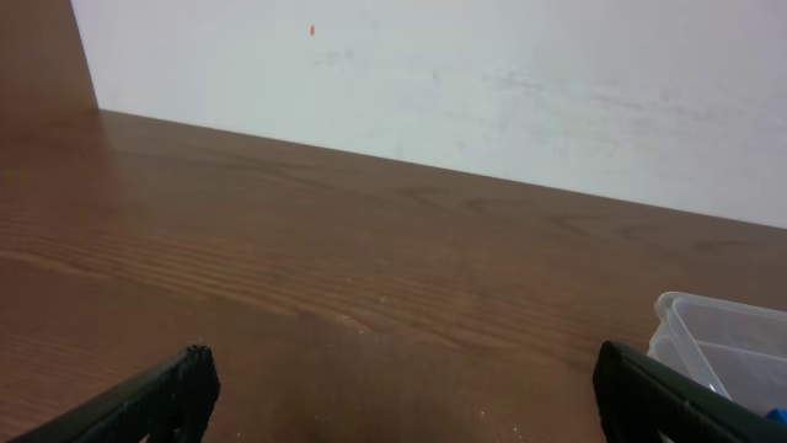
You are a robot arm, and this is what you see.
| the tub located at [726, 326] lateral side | Right. |
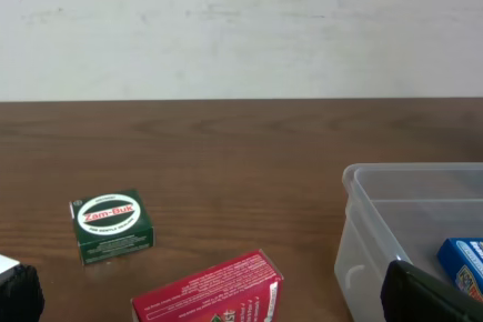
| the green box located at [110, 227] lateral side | Left. |
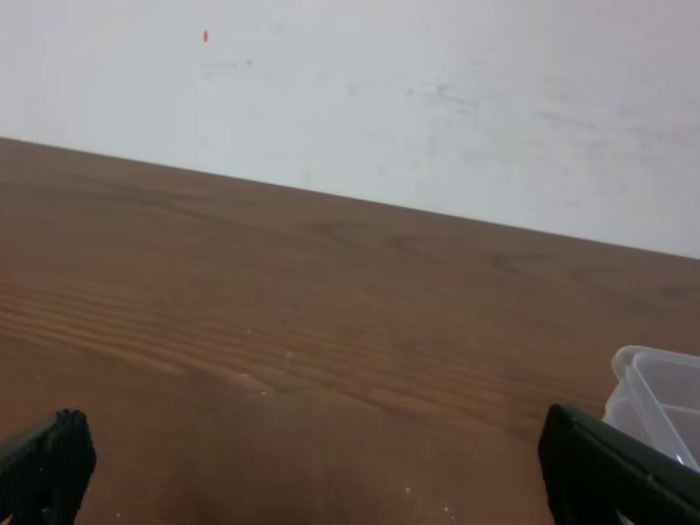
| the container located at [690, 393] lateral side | Right. |
